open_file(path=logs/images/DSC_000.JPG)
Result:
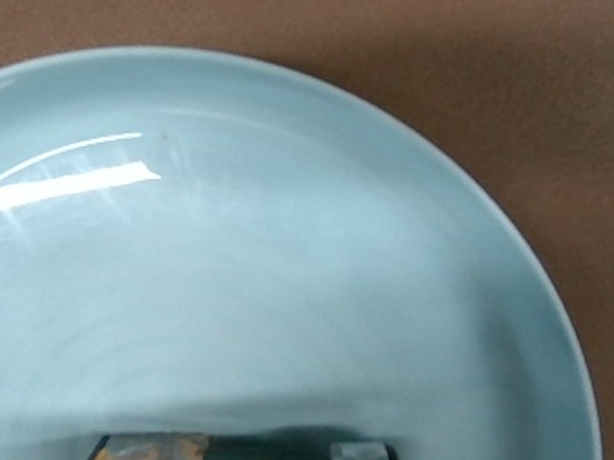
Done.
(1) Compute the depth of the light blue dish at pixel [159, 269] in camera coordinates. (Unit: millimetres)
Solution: Around 152 mm
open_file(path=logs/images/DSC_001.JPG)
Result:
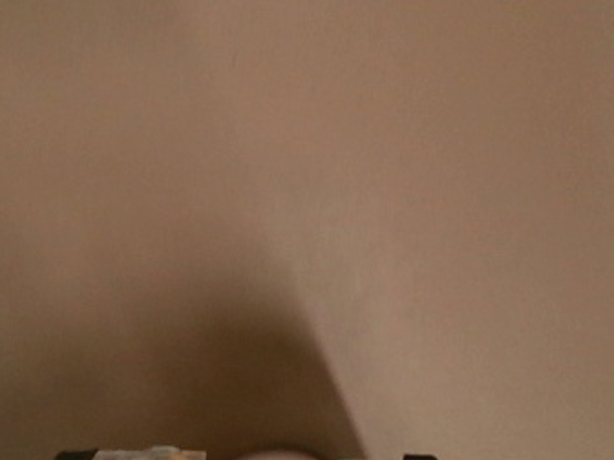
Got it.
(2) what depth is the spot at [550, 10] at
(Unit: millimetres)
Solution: Around 349 mm
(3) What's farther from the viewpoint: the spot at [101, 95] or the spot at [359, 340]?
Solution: The spot at [359, 340]
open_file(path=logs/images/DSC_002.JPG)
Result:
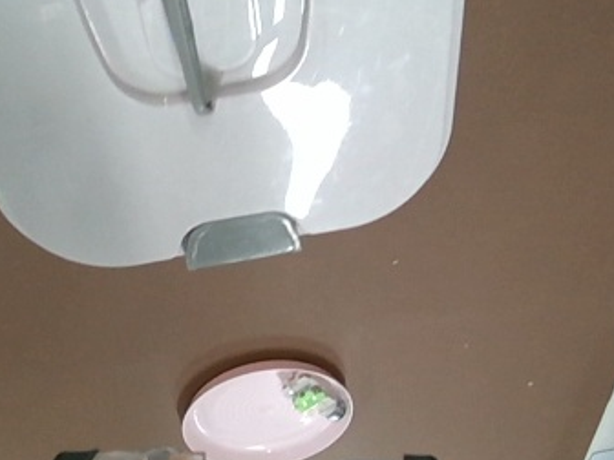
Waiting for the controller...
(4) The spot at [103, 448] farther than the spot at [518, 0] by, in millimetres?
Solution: Around 268 mm
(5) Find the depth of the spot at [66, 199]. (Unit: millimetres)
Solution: Around 353 mm
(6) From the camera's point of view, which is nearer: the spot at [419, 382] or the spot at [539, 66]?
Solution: The spot at [539, 66]
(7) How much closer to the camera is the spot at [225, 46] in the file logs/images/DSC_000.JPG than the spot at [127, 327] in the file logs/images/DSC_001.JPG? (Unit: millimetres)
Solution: 212 mm
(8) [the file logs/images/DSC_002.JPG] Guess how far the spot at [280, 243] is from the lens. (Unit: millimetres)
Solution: Around 393 mm
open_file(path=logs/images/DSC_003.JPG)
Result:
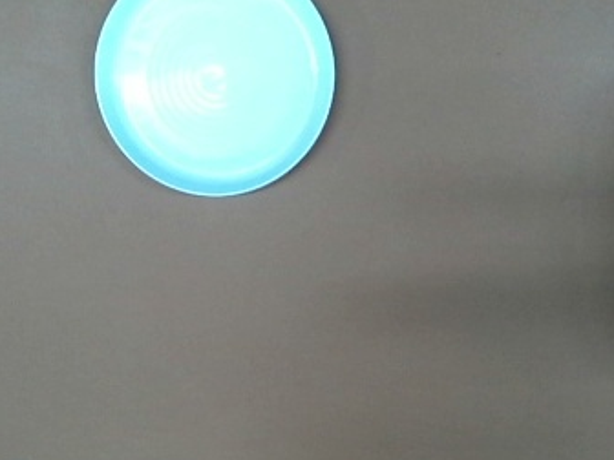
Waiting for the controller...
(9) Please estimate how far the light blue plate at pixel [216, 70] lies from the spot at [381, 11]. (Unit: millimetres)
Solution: Around 136 mm
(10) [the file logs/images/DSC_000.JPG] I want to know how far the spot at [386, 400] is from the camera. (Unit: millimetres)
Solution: Around 157 mm
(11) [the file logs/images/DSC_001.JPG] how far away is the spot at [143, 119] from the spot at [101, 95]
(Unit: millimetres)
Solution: Around 22 mm
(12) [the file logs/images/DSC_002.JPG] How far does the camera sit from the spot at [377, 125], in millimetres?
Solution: Around 358 mm
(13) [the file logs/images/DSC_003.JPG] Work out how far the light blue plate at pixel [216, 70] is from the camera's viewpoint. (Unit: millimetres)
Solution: Around 555 mm
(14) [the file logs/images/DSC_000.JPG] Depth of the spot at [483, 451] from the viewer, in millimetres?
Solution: Around 157 mm
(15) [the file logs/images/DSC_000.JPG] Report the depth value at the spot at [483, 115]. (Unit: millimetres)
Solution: Around 155 mm
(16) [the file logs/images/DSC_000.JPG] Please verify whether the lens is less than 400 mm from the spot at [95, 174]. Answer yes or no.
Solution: Yes
